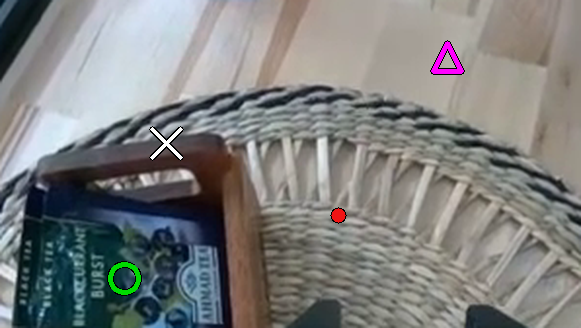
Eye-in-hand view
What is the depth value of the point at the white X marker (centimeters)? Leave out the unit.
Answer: 24.5
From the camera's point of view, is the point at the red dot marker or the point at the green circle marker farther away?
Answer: point at the red dot marker
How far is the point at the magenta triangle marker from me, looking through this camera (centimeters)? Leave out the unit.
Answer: 32.9
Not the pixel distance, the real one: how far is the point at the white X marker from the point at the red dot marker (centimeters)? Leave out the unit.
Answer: 8.6
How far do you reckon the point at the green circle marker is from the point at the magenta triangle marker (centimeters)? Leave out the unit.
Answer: 19.6
